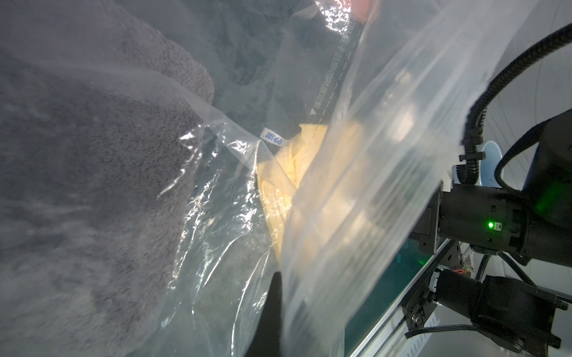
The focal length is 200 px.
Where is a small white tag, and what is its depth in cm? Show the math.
Position in the image: (269, 135)
Edge pixels: (262, 131), (285, 145)
Size in the image = sqrt((285 - 262)^2 + (145 - 131)^2) = 27 px
Real size: about 2.9 cm
Distance = focal length * real size / size in the image = 200 * 2.9 / 27 = 21.5 cm
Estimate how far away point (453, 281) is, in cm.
34.8
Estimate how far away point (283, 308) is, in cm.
7.3
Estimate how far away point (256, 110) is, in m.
0.21
